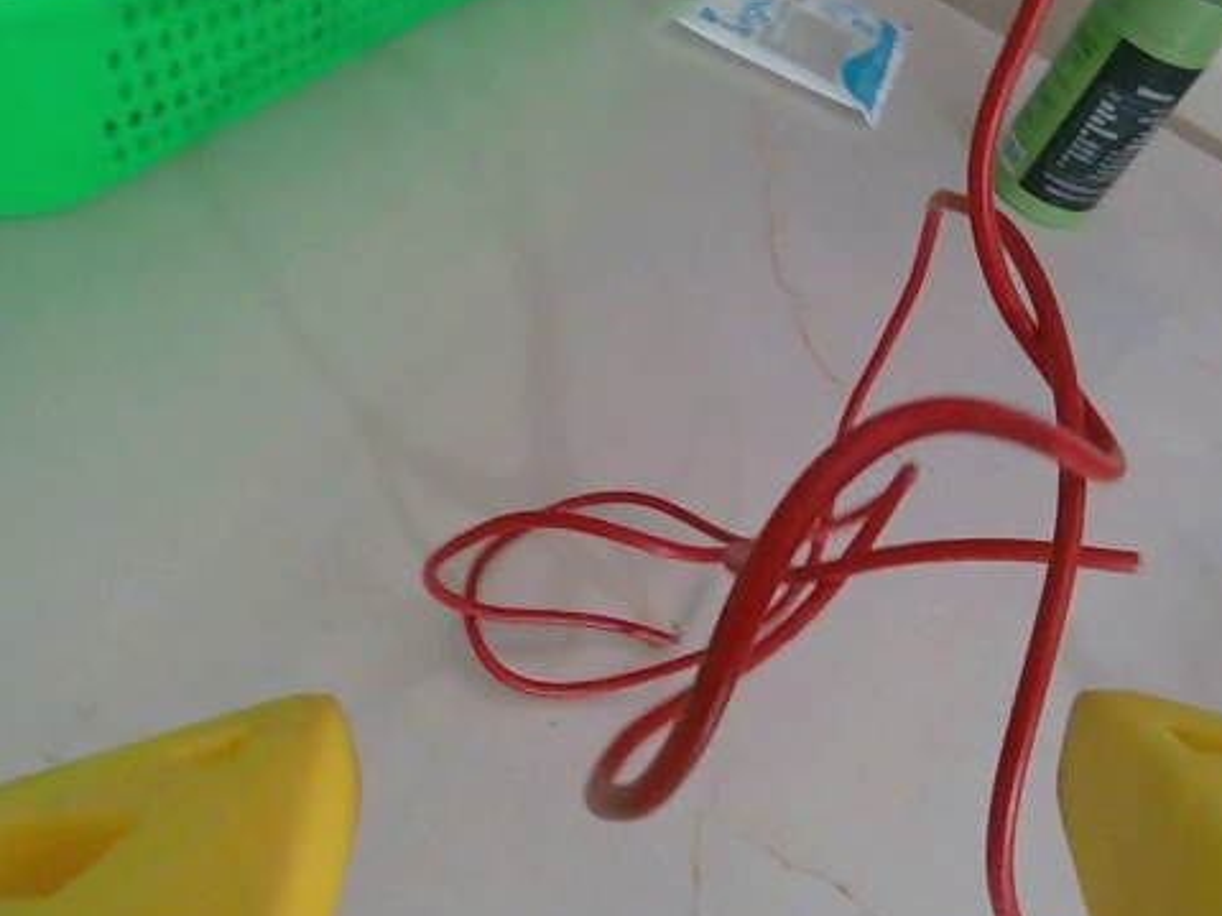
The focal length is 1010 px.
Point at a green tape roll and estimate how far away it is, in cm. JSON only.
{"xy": [1123, 82], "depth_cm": 37.3}
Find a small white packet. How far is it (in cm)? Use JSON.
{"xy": [792, 29], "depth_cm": 44.6}
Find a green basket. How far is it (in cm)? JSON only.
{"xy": [182, 47], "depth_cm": 25.0}
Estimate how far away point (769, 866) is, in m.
0.220
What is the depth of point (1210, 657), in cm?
29.9
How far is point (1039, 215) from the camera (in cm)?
42.1
